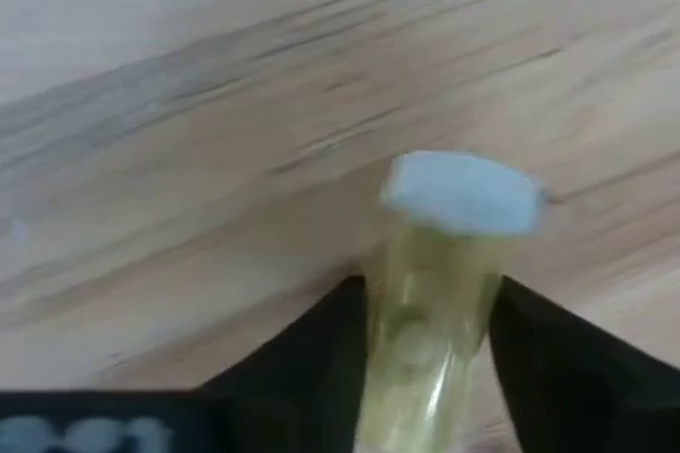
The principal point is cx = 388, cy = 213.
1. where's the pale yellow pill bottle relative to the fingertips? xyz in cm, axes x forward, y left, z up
(-1.2, 0.1, -0.1)
